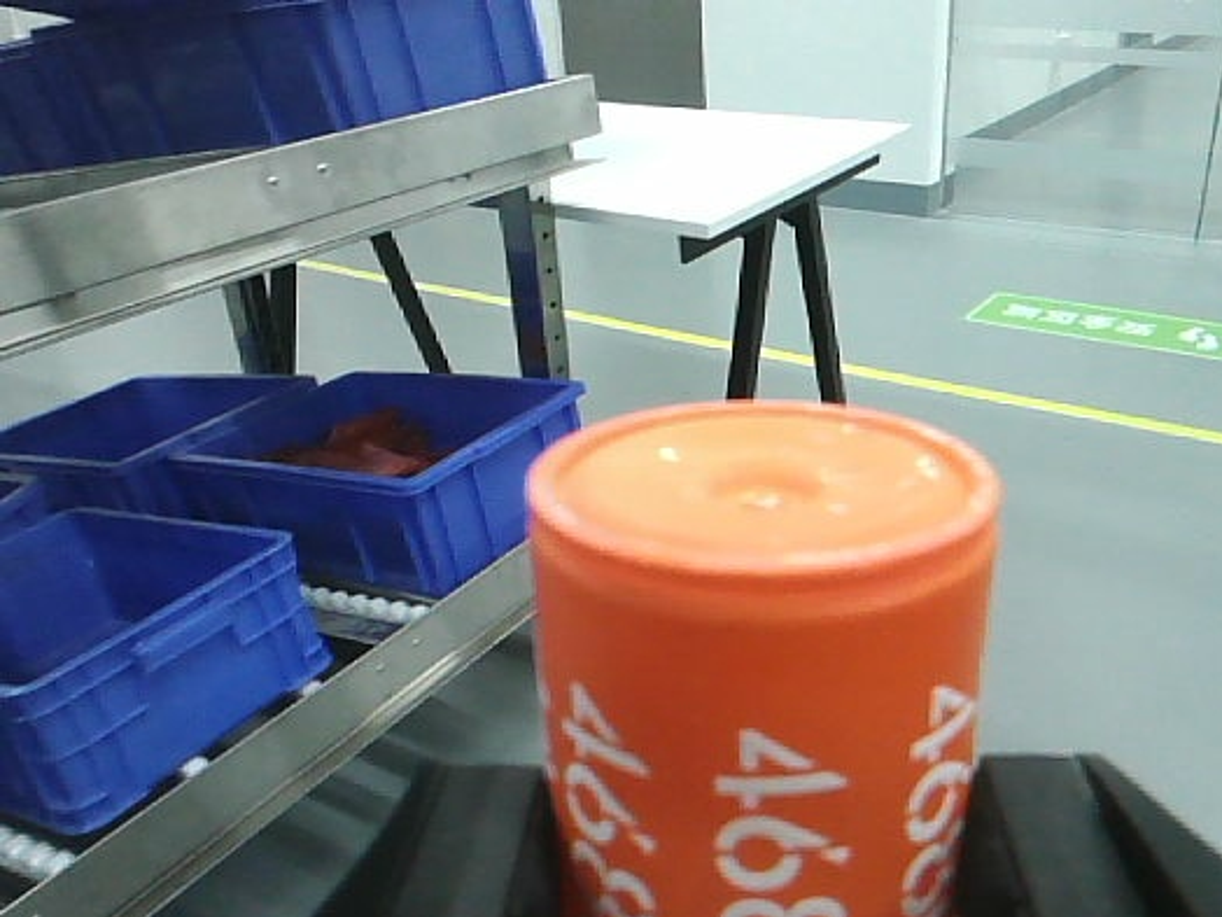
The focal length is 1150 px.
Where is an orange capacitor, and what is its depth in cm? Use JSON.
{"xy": [761, 773], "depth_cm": 9.4}
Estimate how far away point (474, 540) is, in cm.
145.4
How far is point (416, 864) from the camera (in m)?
0.096
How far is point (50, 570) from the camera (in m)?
1.315
